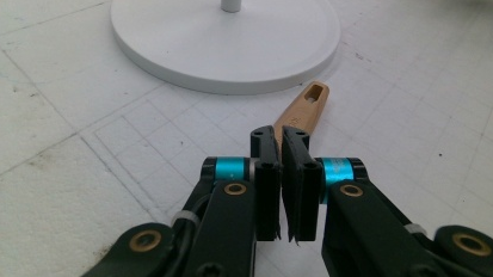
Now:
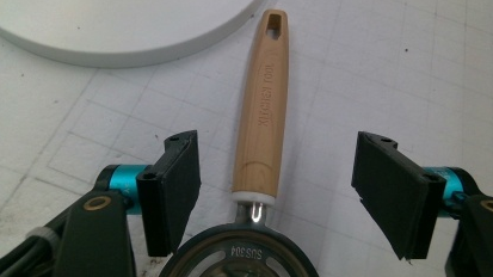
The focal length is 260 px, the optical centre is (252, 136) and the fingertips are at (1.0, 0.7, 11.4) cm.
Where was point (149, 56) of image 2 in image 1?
[206, 85]
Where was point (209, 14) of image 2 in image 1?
[264, 70]
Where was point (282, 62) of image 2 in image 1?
[309, 120]
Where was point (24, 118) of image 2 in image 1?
[99, 96]
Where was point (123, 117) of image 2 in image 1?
[164, 120]
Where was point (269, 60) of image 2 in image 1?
[297, 114]
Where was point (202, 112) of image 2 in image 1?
[226, 139]
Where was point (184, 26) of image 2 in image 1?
[241, 72]
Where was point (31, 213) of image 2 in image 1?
[63, 160]
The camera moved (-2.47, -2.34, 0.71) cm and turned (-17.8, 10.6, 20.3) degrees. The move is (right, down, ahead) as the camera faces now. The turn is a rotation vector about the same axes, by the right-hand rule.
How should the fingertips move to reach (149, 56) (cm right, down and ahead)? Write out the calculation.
Same point in image 1: (206, 85)
Lens distortion: small
With the camera's turn undone = (206, 85) rotated by (17.8, -10.6, -20.3) degrees = (113, 21)
Disparity in x = 113 - 149 = -36 px
Pixels from centre = 113 - 252 = -139 px
Depth = (focal length · move right - pixels from centre · move ahead) / disparity = (260 · (-2.47) - (-139) · 0.71) / (-36) = (-642.2 - (-98.69)) / (-36) = -543.51 / (-36) = 15.1 cm
Right of the camera = (x - centre x) · depth / focal length = (149 - 252) · 15.1 / 260 = -6.0 cm
Down from the camera = (y - centre y) · depth / focal length = (56 - 136) · 15.1 / 260 = -4.6 cm
From the fingertips = (right, down, depth) - fingertips = (-6.0, -4.6, 15.1) - (1.0, 0.7, 11.4) = (-7.0, -5.3, 3.7) cm
Would the fingertips close on that exact spot? no
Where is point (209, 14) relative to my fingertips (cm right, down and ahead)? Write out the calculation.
Same point in image 1: (264, 70)
Lens distortion: small
With the camera's turn undone = (264, 70) rotated by (17.8, -10.6, -20.3) degrees = (171, -18)
Disparity in x = 171 - 209 = -38 px
Pixels from centre = 171 - 252 = -81 px
Depth = (focal length · move right - pixels from centre · move ahead) / disparity = (260 · (-2.47) - (-81) · 0.71) / (-38) = (-642.2 - (-57.51)) / (-38) = -584.69 / (-38) = 15.4 cm
Right of the camera = (x - centre x) · depth / focal length = (209 - 252) · 15.4 / 260 = -2.5 cm
Down from the camera = (y - centre y) · depth / focal length = (14 - 136) · 15.4 / 260 = -7.2 cm
From the fingertips = (right, down, depth) - fingertips = (-2.5, -7.2, 15.4) - (1.0, 0.7, 11.4) = (-3.5, -7.9, 4.0) cm
Would the fingertips close on that exact spot? no
